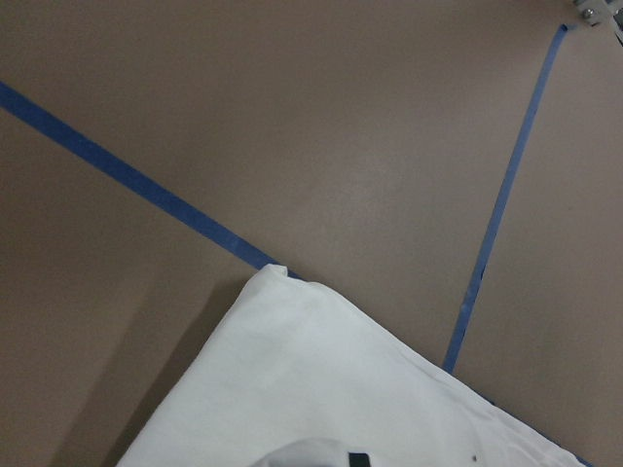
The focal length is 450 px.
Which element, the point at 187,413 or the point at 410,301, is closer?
the point at 187,413

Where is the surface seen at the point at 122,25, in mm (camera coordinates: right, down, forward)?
(-99, -110, 236)

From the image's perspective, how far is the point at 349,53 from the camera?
0.992ft

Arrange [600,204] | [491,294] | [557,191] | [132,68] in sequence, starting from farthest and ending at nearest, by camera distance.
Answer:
1. [600,204]
2. [557,191]
3. [491,294]
4. [132,68]

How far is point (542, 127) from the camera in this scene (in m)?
0.39

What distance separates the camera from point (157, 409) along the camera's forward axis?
214 millimetres

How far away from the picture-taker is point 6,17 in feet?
0.69

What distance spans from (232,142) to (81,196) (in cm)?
8.3

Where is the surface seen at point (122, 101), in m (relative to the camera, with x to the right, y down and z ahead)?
(-0.097, -0.069, 0.231)

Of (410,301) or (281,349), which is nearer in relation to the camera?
(281,349)

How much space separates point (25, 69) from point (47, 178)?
0.05m

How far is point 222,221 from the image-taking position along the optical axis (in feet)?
0.80

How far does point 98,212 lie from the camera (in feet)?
0.71

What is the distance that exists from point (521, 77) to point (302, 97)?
215mm

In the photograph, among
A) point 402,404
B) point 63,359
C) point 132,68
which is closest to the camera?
point 63,359

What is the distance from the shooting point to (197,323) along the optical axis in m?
0.23

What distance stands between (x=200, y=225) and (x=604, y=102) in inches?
16.19

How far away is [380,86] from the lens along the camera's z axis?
310mm

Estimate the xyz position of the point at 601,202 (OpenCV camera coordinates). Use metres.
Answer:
(0.262, -0.030, 0.409)

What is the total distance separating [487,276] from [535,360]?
7.6 centimetres

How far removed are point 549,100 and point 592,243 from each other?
0.428 ft

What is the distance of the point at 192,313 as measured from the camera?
9.03 inches

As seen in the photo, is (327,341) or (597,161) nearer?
(327,341)
